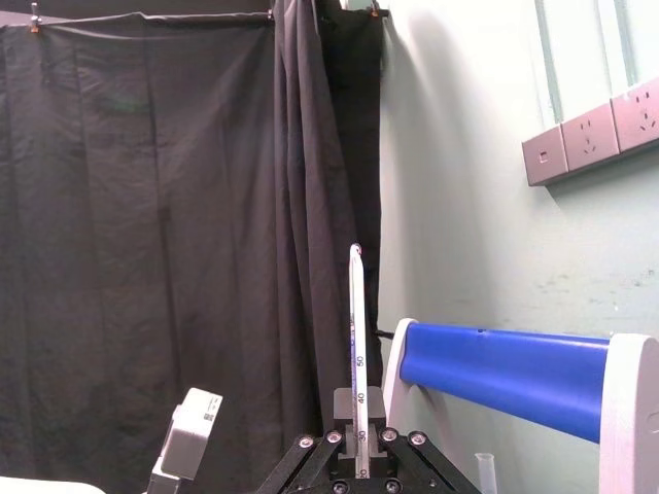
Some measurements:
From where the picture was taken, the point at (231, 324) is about 111.6cm away.
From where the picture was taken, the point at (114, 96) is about 115.2cm away.
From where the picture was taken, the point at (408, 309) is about 125.4cm away.
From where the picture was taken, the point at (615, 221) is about 64.5cm away.
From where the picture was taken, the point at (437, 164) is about 108.0cm away.
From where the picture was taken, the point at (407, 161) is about 121.6cm away.
